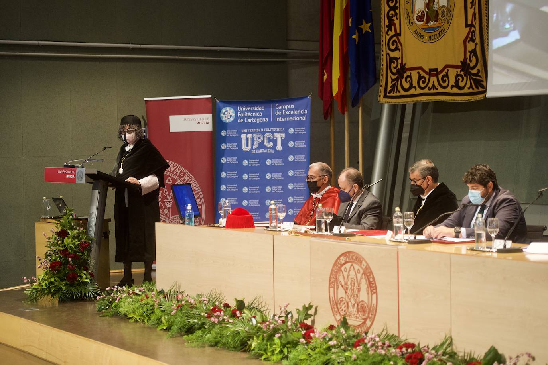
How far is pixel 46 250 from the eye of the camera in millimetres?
10992

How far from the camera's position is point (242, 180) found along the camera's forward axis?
13164mm

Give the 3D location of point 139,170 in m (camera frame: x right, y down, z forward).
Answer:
(-1.14, -0.10, 10.26)

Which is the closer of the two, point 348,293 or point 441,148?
point 348,293

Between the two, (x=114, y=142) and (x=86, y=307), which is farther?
(x=114, y=142)

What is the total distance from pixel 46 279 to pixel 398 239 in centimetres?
437

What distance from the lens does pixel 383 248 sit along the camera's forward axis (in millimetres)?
5723

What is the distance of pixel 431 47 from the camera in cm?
1236

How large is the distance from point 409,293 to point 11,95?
9.20m

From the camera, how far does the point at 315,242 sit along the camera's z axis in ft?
21.1

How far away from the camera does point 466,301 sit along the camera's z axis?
5035 mm

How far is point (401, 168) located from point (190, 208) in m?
6.15

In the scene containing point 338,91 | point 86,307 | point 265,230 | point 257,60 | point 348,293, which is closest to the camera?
point 348,293

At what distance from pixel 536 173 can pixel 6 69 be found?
235 inches

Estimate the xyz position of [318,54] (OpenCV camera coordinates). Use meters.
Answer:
(0.60, -1.70, 16.09)

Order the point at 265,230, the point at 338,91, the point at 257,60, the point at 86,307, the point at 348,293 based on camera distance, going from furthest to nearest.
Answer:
1. the point at 257,60
2. the point at 338,91
3. the point at 86,307
4. the point at 265,230
5. the point at 348,293

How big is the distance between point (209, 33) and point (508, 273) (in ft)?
35.4

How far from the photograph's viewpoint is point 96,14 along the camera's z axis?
14266mm

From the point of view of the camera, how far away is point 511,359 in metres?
4.69

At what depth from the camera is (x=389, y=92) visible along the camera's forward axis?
13086 mm

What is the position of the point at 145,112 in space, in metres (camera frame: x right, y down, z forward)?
(-1.55, -0.84, 14.65)

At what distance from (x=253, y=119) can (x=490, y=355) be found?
335 inches

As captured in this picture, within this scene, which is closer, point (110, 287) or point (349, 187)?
point (349, 187)
